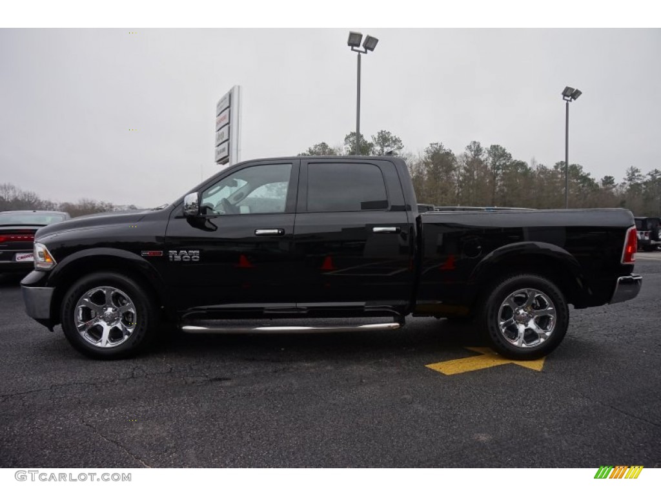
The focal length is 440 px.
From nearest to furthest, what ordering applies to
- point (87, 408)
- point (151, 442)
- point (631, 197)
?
point (151, 442)
point (87, 408)
point (631, 197)

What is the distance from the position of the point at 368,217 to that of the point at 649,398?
2.50m

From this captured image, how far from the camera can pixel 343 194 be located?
4066 mm

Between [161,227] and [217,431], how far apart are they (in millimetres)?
2035

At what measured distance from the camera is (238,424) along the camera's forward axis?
2.70m

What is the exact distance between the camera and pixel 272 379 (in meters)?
3.48

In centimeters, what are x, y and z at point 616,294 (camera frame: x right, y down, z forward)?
(262, 42, 400)

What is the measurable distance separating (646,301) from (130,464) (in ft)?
25.3

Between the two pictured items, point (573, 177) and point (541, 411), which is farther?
point (573, 177)

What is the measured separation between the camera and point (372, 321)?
469cm

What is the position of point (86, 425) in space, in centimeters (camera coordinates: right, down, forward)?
(-150, 109, 269)

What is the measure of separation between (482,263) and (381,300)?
0.96 m

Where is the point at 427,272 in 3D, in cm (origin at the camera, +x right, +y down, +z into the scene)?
(87, 22, 394)

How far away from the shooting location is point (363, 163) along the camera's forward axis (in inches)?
165

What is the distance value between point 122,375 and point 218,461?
1700 mm

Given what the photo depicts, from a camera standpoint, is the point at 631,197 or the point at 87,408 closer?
the point at 87,408

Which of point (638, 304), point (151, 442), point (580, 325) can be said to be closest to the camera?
point (151, 442)

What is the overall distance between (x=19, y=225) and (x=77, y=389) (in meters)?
6.44

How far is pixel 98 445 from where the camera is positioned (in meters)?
2.44

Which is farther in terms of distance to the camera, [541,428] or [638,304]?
[638,304]

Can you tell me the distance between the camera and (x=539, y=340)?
12.9 feet

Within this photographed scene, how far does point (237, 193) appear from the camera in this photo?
4.09 metres

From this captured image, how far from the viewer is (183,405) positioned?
2.99 m
